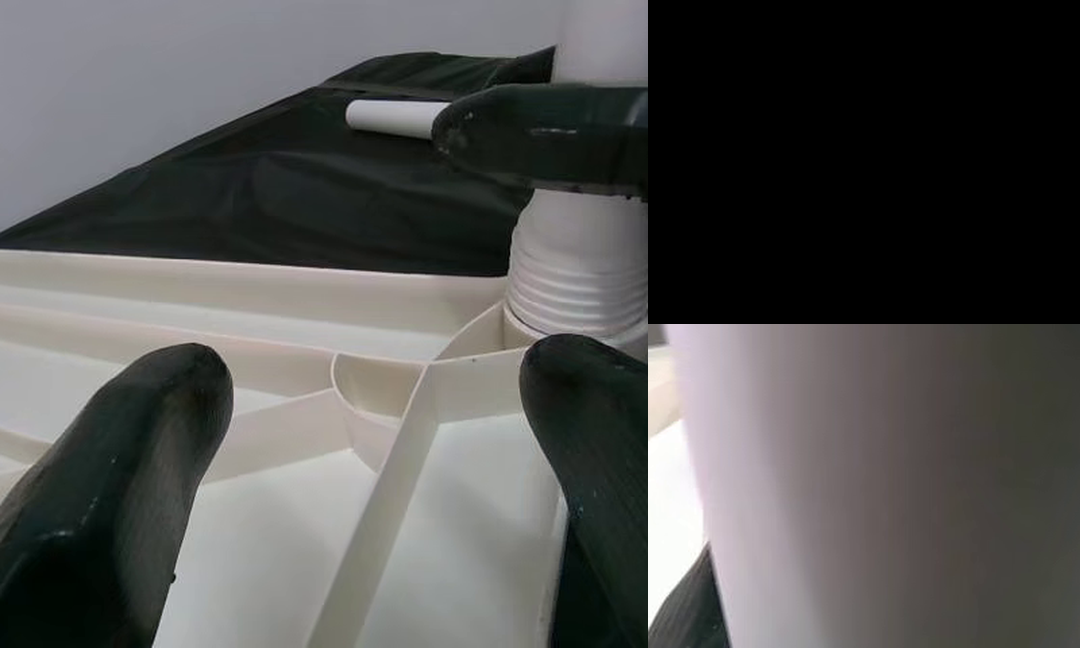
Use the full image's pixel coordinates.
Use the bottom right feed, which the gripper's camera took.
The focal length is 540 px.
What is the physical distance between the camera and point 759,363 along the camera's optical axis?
0.163 ft

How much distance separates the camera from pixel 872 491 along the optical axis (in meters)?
0.050

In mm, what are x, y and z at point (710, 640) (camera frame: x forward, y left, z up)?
(66, 18, -18)

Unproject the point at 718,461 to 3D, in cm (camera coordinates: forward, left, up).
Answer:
(5.9, 1.6, 0.3)

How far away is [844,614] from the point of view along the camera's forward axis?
0.187 feet

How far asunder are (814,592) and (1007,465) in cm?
2.4

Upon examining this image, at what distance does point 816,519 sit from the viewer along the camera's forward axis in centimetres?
5.3

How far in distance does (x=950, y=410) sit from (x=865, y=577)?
0.019 metres

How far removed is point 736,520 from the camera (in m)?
0.060

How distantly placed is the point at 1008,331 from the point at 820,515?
24 millimetres

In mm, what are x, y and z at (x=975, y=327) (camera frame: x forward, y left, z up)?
(42, -9, 13)

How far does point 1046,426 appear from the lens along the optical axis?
0.046 meters

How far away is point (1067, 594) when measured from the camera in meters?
0.054

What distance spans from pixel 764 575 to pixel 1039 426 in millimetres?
32

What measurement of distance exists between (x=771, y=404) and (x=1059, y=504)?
0.028m

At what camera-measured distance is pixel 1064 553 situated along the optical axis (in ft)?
0.170

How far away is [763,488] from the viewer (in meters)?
0.055
